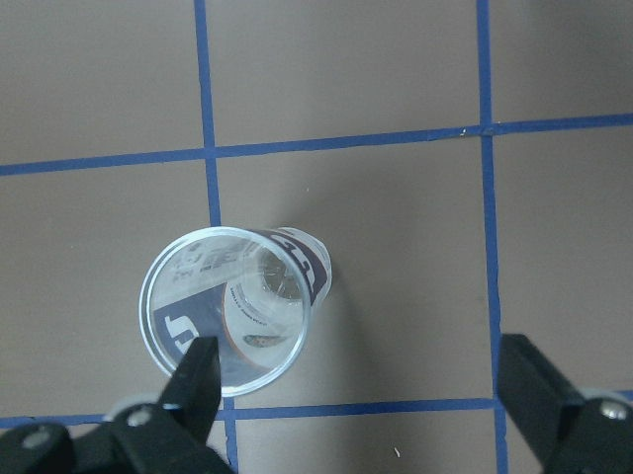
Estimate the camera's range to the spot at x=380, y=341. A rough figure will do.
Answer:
The z-distance from the camera to the spot at x=380, y=341 is 41 centimeters.
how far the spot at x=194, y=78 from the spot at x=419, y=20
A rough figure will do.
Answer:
The distance separating the spot at x=194, y=78 and the spot at x=419, y=20 is roughly 21 centimeters.
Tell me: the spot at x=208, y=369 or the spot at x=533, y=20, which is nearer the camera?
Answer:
Between the spot at x=208, y=369 and the spot at x=533, y=20, the lens is nearest to the spot at x=208, y=369.
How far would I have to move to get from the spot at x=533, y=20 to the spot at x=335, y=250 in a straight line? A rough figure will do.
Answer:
The real-world distance between the spot at x=533, y=20 and the spot at x=335, y=250 is approximately 26 centimeters.
